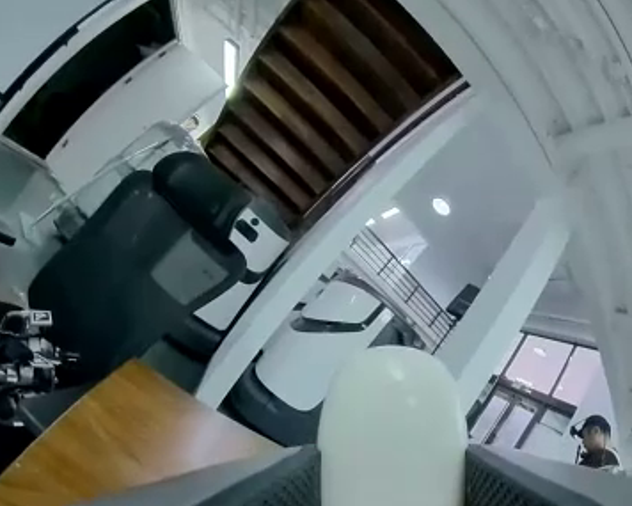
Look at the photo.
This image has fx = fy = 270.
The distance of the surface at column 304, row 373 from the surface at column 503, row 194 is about 4.9 metres.
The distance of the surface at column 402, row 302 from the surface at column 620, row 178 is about 6.5 metres.
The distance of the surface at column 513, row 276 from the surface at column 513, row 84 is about 1.1 metres.
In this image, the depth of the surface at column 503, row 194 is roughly 4.3 metres.
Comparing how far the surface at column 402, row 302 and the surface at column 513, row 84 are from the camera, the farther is the surface at column 402, row 302.
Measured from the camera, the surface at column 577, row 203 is 1.3 metres away.
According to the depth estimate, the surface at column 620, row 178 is 1.0 metres from the camera.
